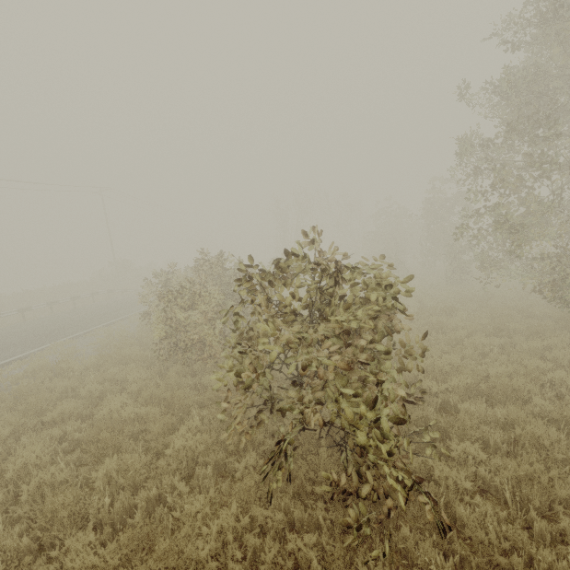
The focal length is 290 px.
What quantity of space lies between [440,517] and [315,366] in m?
2.02

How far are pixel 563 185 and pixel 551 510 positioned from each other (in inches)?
385

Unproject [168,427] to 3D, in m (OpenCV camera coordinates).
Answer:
(-2.28, 2.80, 5.75)

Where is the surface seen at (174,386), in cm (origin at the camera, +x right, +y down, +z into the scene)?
(-287, 263, 762)

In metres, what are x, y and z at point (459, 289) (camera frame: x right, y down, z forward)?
(9.86, 0.27, 16.69)

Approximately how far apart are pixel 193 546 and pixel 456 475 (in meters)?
3.56

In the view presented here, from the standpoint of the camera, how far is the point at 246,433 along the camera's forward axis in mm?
4990

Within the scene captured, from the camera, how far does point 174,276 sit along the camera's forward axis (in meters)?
13.1

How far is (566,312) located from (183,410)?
12447mm

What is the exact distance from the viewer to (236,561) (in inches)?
140

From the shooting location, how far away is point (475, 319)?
11043 mm

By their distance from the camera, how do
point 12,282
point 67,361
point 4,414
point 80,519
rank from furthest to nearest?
point 12,282 → point 67,361 → point 4,414 → point 80,519

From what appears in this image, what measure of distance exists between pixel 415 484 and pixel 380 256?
9.56 feet

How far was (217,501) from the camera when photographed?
14.6 ft

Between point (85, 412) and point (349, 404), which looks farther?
point (85, 412)

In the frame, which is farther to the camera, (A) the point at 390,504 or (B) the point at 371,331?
(B) the point at 371,331

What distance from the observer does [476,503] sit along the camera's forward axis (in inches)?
151

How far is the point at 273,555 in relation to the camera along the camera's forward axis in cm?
327

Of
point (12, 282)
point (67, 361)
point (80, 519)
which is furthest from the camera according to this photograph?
point (12, 282)

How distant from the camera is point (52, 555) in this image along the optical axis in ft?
11.4

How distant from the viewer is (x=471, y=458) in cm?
438

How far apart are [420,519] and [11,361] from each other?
1433 cm

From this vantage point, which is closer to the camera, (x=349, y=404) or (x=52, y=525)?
(x=349, y=404)
